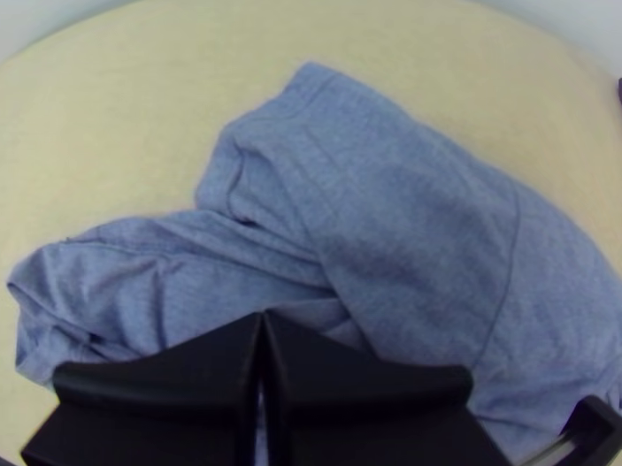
Q: How far away does the t-shirt located at [425, 236] sit from the point where this was shot? (Unit: cm) Answer in a sentence.
A: It's roughly 13.8 cm from the lens.
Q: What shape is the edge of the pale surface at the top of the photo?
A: A gentle curve
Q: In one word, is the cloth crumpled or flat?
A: Crumpled
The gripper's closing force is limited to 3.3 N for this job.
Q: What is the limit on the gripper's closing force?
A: The closing force is limited to 3.3 N.
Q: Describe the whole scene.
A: A blue piece of fabric, which looks like a garment, lies in a loose heap on a pale yellowish surface. Dark gripper parts reach in from the bottom of the view, over part of the fabric.
